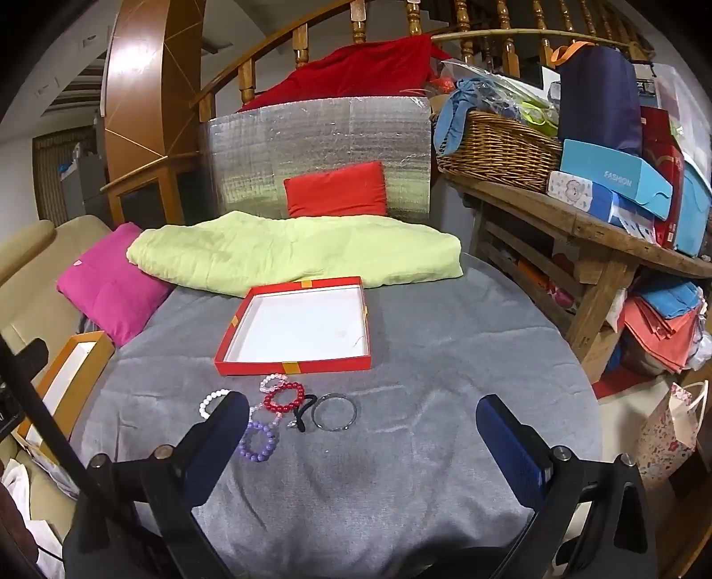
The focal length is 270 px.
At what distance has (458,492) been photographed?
0.26m

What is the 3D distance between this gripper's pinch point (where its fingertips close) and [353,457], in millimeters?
228

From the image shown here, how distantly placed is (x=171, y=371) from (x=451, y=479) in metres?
0.51

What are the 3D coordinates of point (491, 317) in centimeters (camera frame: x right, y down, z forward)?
(27.8, 0.7, 53.6)

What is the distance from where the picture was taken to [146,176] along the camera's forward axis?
2.489 ft

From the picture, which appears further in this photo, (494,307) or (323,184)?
(323,184)

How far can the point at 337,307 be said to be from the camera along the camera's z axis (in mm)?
576

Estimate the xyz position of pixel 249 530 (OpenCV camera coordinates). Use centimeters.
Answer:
(-12.7, 24.8, 22.0)

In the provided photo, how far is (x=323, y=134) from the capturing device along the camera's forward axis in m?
0.94

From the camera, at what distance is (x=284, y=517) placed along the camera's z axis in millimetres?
240

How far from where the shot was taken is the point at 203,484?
6.3 cm

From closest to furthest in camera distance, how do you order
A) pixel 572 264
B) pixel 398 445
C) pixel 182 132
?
1. pixel 398 445
2. pixel 572 264
3. pixel 182 132

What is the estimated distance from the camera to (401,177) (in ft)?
3.43

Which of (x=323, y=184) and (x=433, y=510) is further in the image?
(x=323, y=184)

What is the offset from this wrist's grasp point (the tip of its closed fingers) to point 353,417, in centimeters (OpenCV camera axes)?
(-1.1, 10.5, 22.7)

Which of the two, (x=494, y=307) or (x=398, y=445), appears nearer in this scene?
(x=398, y=445)

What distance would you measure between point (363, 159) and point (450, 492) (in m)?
1.15

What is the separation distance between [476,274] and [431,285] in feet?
0.45

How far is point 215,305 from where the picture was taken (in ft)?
2.02

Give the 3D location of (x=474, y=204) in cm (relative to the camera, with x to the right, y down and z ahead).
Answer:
(52.3, -50.4, 110.6)

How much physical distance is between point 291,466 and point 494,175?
0.85 metres

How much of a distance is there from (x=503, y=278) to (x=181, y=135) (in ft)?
4.51

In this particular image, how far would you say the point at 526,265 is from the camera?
971 millimetres

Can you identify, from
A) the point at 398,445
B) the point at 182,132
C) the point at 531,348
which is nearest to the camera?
the point at 398,445

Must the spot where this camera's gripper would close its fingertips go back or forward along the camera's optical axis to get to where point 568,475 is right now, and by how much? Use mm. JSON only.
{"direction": "back", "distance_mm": 79}

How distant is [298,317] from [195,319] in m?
0.28

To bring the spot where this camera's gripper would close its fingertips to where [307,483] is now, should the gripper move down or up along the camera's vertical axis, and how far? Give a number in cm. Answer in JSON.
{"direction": "down", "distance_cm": 16.6}
